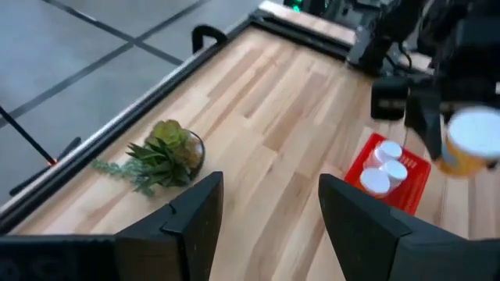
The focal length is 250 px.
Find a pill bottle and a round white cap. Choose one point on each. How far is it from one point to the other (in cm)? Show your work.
Pill bottle: at (387, 151), depth ≈ 43.2 cm
Round white cap: at (474, 122), depth ≈ 21.4 cm
Difference across the image ≈ 5.4 cm
Depth difference = 43.2 - 21.4 = 21.8 cm
Straight-line distance = √(difference across the image² + depth difference²) = √(5.4² + 21.8²) = 22.5 cm
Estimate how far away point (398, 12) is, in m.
0.554
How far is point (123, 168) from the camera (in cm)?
43.9
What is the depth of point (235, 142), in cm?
50.2
